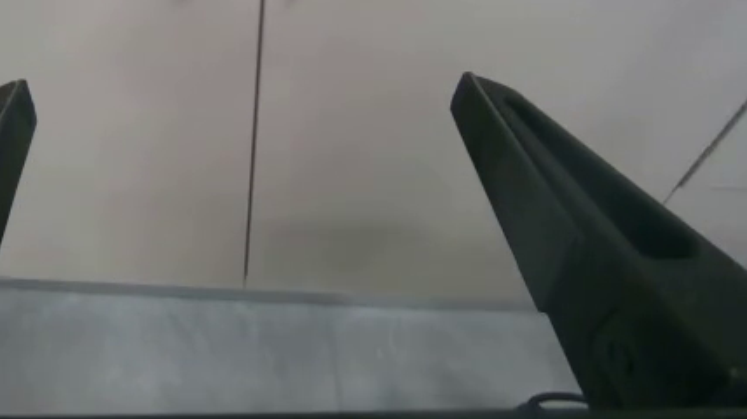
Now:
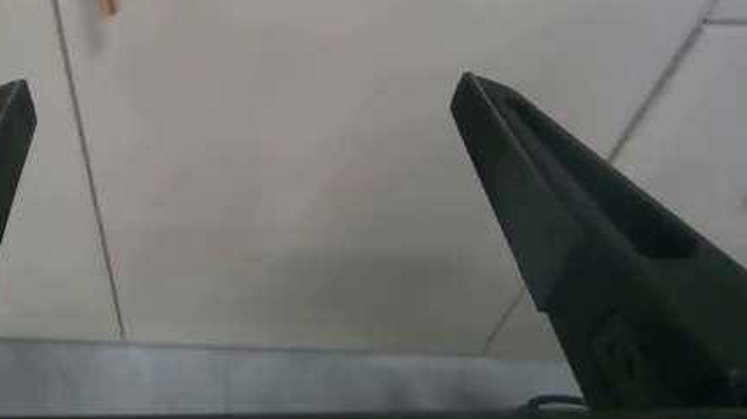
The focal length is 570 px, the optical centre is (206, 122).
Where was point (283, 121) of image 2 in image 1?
[441, 64]
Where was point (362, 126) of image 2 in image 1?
[508, 70]
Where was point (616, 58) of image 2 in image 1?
[743, 8]
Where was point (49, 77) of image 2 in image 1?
[246, 22]
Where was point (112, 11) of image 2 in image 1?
out of view
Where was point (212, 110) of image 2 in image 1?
[380, 54]
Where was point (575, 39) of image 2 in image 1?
out of view
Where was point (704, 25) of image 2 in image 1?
out of view
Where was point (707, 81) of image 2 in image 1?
out of view
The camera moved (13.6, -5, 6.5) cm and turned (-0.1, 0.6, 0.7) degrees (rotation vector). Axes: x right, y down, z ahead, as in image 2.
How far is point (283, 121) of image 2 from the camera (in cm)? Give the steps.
Same point in image 1: (441, 64)
Lens distortion: small
Without the rotation = (441, 64) rotated by (0.1, -0.6, -0.7) degrees = (433, 60)
Parallax in x = 433 - 283 = 150 px
Pixels from centre = 433 - 206 = 227 px
Depth = (focal length * move right - pixels from centre * move ahead) / parallax = (570 * 13.6 - 227 * 6.5) / 150 = (7752 - 1475.5) / 150 = 6276.5 / 150 = 41.8 cm
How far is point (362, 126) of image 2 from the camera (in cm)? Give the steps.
Same point in image 1: (508, 70)
Lens distortion: small
Without the rotation = (508, 70) rotated by (0.1, -0.6, -0.7) degrees = (500, 66)
Parallax in x = 500 - 362 = 138 px
Pixels from centre = 500 - 206 = 294 px
Depth = (focal length * move right - pixels from centre * move ahead) / parallax = (570 * 13.6 - 294 * 6.5) / 138 = (7752 - 1911) / 138 = 5841 / 138 = 42.3 cm
